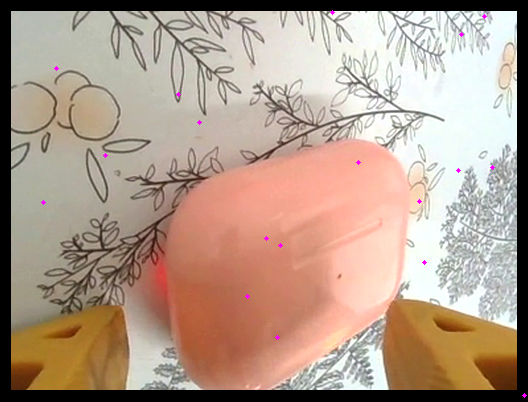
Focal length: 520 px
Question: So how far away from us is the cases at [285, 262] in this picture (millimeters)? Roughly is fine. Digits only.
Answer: 92

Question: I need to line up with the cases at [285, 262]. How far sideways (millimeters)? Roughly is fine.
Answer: 5 right

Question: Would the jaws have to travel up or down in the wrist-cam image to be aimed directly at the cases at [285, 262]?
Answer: up

